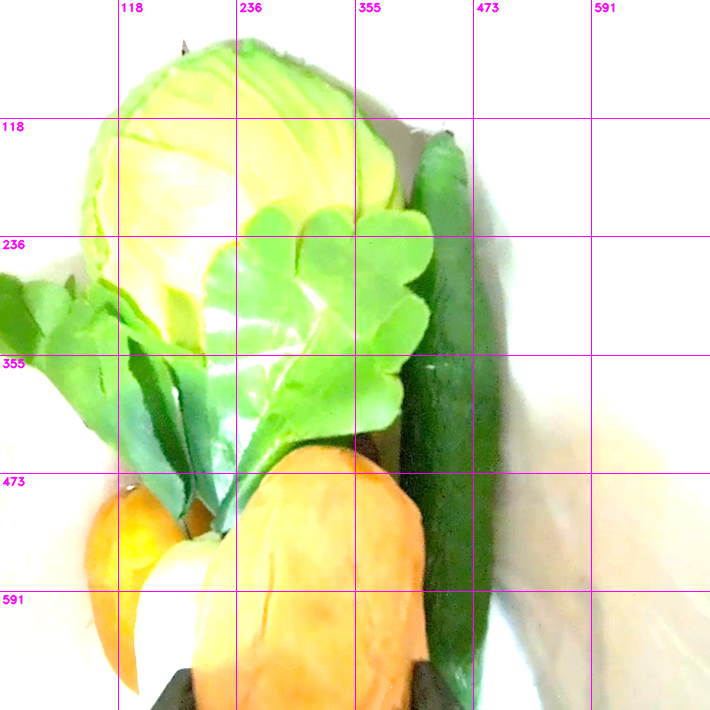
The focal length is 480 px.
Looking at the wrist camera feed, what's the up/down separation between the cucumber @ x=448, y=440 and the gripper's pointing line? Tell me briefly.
Roughly 2.9 centimeters up.
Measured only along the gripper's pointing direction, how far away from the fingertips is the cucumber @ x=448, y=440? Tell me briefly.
4.3 centimeters from the fingertips.
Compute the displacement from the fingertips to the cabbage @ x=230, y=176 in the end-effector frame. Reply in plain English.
Looks like 1.5 centimeters to the left, 8.5 centimeters up and 5.4 centimeters forward.
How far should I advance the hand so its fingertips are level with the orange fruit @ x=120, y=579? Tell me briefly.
5.0 centimeters forward.
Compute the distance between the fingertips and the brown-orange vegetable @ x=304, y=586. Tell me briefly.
Approximately 2.8 centimeters.
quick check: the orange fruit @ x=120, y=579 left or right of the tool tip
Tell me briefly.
left
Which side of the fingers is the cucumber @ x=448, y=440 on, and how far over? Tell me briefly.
About 3.7 centimeters to the right, I think.
